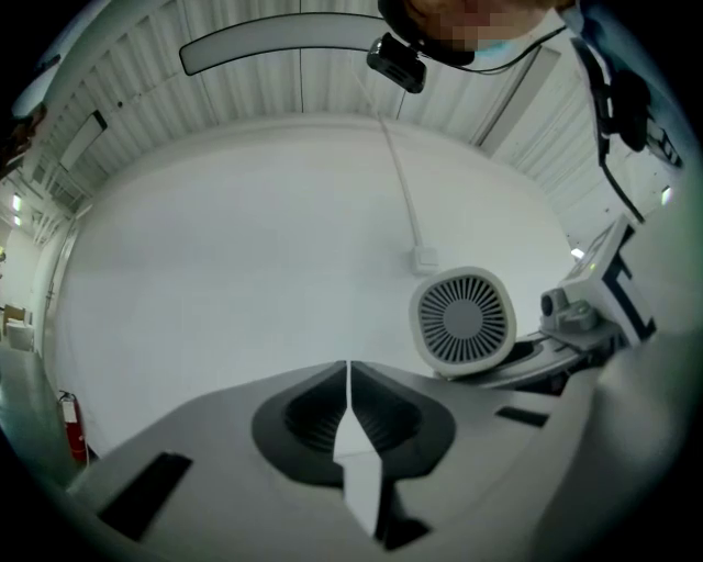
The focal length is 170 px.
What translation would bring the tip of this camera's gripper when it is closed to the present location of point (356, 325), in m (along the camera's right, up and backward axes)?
(0.006, -0.071, -0.347)

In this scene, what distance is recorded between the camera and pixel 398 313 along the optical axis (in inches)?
18.95

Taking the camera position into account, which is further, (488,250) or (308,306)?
(488,250)

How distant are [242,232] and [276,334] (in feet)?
1.24

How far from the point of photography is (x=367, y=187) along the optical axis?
0.64 m

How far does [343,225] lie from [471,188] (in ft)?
2.75

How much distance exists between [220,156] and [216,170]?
15.5cm

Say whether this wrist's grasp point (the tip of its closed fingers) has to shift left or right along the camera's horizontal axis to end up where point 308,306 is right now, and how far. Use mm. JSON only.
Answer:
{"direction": "left", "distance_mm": 131}

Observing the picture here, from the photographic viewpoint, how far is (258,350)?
0.40 m

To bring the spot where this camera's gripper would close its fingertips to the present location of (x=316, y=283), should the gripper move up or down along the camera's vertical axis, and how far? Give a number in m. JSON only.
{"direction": "up", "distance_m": 0.047}

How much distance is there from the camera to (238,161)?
2.085 feet

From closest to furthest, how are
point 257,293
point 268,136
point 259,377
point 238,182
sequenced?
1. point 259,377
2. point 257,293
3. point 238,182
4. point 268,136

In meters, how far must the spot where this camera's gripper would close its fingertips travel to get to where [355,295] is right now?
0.38

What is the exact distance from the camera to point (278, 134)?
2.422 ft

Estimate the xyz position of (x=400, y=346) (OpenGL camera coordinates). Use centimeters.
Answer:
(14.1, -18.8, -45.0)

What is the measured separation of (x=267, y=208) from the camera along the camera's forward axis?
554mm

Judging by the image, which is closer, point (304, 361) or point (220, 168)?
point (304, 361)

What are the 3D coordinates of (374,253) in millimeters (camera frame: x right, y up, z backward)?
(74, 94, -538)

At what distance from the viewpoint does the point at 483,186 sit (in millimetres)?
811

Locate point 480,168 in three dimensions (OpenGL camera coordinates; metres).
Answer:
(0.954, 0.839, -0.898)

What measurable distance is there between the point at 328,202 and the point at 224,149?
81.2 cm

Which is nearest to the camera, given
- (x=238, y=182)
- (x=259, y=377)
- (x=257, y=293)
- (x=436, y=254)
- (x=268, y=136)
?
(x=259, y=377)

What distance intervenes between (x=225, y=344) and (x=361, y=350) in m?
0.39

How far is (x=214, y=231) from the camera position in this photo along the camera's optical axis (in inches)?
19.75

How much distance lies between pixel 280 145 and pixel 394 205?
0.70 m

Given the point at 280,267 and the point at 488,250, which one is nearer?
the point at 280,267

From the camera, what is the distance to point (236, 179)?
59.3 cm
